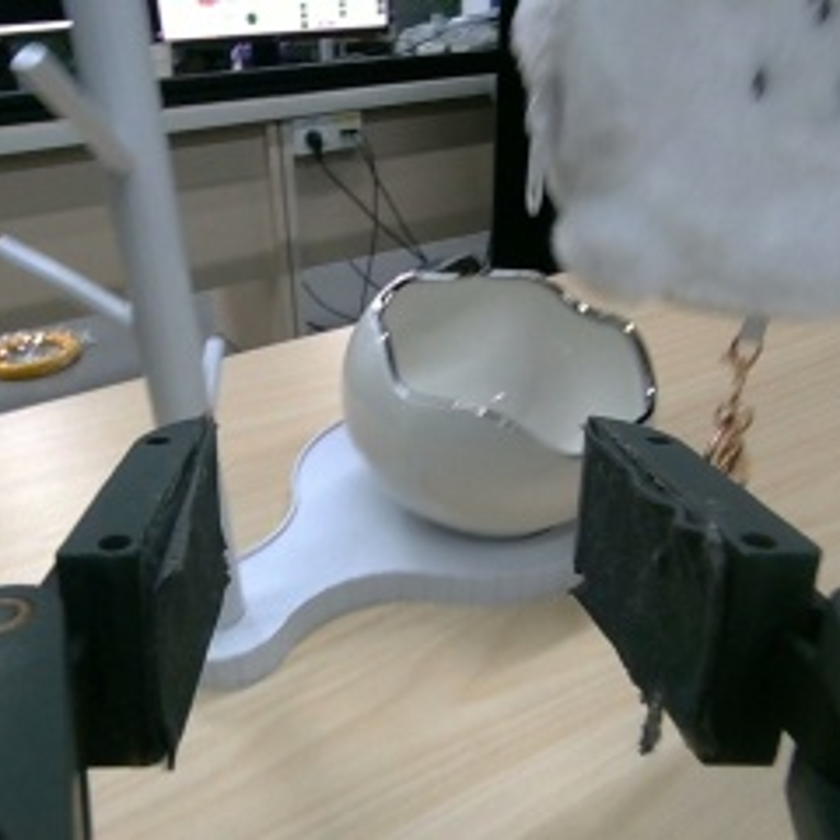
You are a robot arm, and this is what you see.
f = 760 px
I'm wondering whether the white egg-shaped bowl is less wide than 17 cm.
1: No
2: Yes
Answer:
2
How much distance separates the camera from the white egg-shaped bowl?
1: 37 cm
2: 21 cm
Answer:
1
